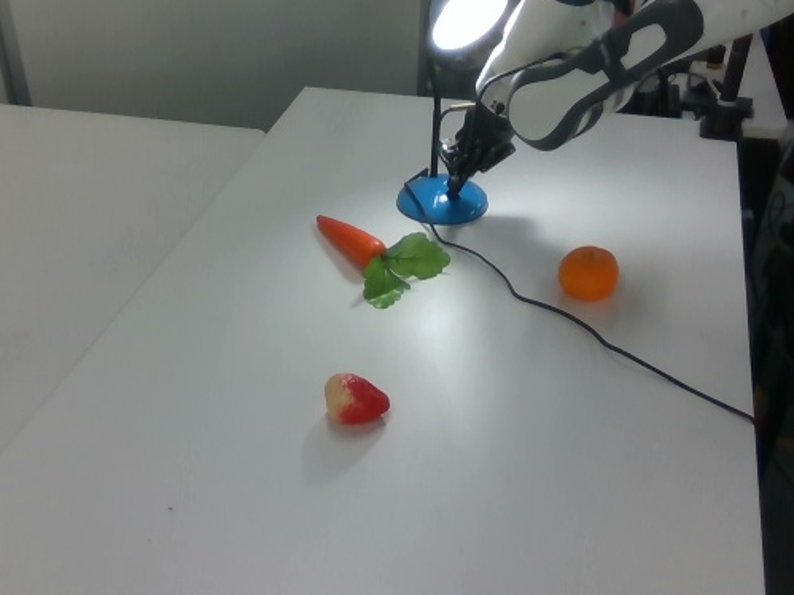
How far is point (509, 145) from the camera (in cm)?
139.6
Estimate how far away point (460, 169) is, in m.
1.40
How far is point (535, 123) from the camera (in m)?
1.13
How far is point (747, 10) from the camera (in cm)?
97.1
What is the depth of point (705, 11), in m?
0.98
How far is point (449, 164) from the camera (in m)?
1.37
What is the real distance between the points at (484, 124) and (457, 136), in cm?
5.6
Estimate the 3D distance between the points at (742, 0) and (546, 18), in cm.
24.4
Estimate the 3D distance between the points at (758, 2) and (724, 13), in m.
0.03
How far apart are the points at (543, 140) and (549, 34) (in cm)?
13.8
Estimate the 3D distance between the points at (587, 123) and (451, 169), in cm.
27.2
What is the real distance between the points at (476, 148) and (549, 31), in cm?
22.2
